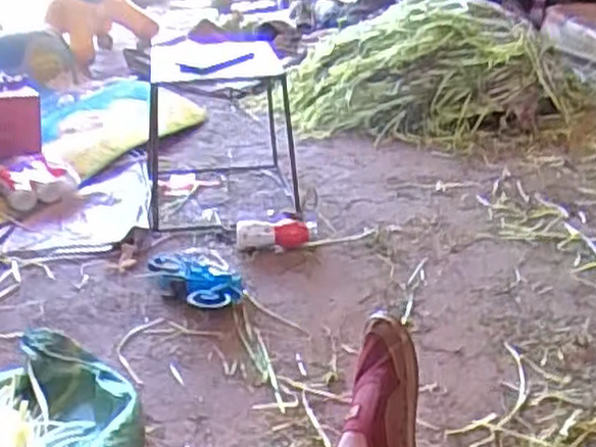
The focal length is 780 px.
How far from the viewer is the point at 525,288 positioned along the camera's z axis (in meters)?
1.39

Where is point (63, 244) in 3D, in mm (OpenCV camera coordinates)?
(-454, 41, 1491)

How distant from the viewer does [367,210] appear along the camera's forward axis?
1.70 metres

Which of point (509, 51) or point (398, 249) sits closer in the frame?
point (398, 249)

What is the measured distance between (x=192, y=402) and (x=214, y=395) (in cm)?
3.3

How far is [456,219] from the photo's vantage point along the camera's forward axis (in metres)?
1.67

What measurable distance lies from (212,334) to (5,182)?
2.281 ft

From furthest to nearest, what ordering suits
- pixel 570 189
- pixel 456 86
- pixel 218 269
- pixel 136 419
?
pixel 456 86
pixel 570 189
pixel 218 269
pixel 136 419

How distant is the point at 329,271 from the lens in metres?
1.40

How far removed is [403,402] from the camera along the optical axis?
85.9cm

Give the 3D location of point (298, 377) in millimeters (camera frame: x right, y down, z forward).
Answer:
(1, 223, 1126)

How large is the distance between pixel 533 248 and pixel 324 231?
0.42 m

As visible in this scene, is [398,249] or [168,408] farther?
[398,249]

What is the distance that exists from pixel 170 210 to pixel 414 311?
1.981 ft

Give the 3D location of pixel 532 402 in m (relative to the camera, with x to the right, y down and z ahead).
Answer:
(0.321, 0.246, 1.073)

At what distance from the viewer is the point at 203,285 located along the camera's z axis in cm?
128.6

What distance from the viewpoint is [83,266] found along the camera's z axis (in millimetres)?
1408

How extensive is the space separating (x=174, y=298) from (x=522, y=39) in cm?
171.7

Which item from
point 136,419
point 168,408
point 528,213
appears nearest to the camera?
point 136,419

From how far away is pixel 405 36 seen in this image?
2.53 metres

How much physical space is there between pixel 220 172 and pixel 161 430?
3.024 ft

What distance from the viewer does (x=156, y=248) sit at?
1.47 meters
